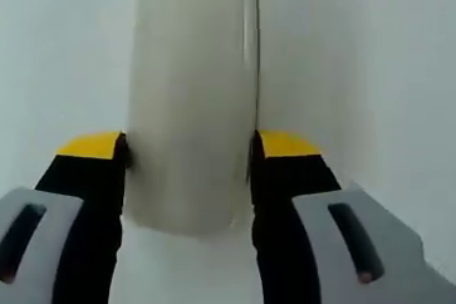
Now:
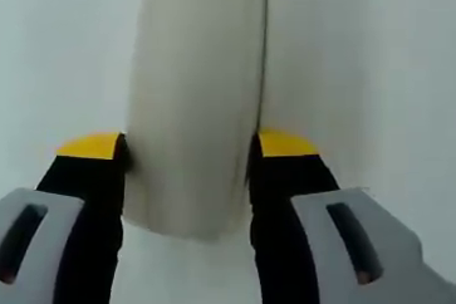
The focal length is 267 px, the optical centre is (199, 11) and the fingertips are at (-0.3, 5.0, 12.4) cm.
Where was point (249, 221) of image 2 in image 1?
[251, 221]
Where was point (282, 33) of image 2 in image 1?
[275, 34]
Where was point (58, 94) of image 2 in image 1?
[58, 100]
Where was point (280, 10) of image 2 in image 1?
[273, 12]
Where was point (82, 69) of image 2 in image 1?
[81, 75]
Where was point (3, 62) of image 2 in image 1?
[1, 68]
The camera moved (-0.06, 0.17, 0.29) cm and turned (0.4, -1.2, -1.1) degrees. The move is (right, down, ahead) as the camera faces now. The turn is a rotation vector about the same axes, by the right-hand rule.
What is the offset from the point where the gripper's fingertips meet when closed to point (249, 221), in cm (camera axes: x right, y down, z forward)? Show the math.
Same point in image 1: (251, 221)
Lens distortion: too large to triangulate
Depth ≈ 9.6 cm
Right of the camera ≈ 2.4 cm
Down from the camera ≈ 10.0 cm
From the fingertips = (right, down, depth) − fingertips = (2.4, 10.0, 9.6) − (-0.3, 5.0, 12.4) = (2.7, 5.0, -2.8) cm
Between the fingers? no
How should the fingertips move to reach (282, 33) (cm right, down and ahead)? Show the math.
Same point in image 1: (275, 34)
Lens distortion: small
Without the rotation = (275, 34) rotated by (-0.4, 1.2, 1.1) degrees = (281, 38)
Shift in y = 38 − 33 = 5 px, too small to triangulate
Depth ≈ 13.2 cm
Right of the camera = (x − centre x) × depth / focal length = (282 − 199) × 13.2 / 267 = 4.1 cm
Down from the camera = (y − centre y) × depth / focal length = (33 − 11) × 13.2 / 267 = 1.1 cm
From the fingertips = (right, down, depth) − fingertips = (4.1, 1.1, 13.2) − (-0.3, 5.0, 12.4) = (4.4, -3.9, 0.8) cm
Between the fingers? no
